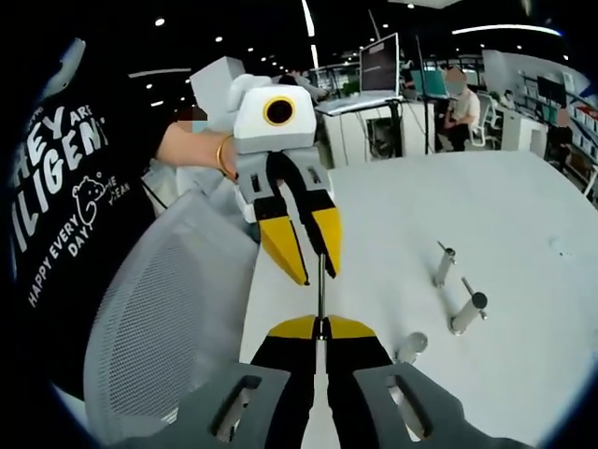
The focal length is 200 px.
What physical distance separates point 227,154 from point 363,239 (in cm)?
23.8

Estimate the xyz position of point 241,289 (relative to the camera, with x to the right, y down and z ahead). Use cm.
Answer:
(-11.9, 10.4, 31.8)

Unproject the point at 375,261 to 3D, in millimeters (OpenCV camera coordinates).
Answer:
(93, 47, 275)

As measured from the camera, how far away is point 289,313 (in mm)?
241

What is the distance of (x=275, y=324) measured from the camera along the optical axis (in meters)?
0.233

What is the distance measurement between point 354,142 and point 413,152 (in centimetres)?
68.2

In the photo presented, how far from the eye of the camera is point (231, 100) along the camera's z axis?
0.485 feet

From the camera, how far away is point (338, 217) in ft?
0.460

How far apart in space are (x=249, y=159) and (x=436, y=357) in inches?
10.93

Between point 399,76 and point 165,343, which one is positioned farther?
point 399,76

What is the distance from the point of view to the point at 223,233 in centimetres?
33.3

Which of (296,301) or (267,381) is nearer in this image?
(267,381)

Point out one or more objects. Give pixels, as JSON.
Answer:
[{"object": "cotter pin", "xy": [321, 291]}]

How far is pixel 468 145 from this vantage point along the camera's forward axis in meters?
1.549

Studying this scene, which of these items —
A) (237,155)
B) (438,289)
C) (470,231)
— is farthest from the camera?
(470,231)

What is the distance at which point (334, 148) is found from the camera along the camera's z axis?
6.311 ft

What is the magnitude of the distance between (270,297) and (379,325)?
153 mm

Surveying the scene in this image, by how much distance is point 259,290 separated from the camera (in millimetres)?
282
